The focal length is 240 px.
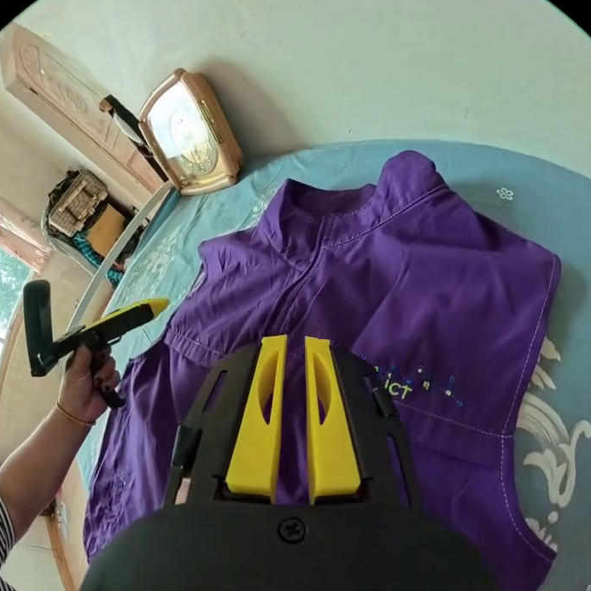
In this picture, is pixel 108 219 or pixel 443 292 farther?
pixel 108 219

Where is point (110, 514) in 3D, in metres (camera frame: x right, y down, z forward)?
(-0.349, 0.373, 0.232)

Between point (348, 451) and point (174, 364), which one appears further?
point (174, 364)

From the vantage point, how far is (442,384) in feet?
0.559

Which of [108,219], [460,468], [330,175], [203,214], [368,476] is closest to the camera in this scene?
[368,476]

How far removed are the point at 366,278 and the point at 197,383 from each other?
264mm

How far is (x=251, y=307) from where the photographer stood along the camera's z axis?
32.7cm

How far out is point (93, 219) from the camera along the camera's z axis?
1634 mm

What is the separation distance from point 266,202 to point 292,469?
18.99 inches

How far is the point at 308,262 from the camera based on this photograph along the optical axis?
0.321 m

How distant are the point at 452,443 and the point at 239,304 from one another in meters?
0.308

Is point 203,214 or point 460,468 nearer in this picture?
point 460,468

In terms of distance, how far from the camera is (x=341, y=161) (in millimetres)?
466

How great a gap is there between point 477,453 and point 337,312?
18.9 centimetres

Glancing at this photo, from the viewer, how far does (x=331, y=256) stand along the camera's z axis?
0.304m

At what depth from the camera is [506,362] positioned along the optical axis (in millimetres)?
151

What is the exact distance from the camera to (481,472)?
12.0 centimetres

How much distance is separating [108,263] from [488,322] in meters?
1.075

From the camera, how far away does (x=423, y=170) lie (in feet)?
0.795

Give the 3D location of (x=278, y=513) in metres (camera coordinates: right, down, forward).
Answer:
(-0.004, 0.048, 0.039)

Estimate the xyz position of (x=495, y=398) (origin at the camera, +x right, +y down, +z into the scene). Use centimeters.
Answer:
(16.5, 7.4, 14.2)

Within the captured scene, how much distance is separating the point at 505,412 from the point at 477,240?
0.545 ft

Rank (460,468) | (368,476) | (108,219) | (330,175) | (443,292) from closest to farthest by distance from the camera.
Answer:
(368,476), (460,468), (443,292), (330,175), (108,219)
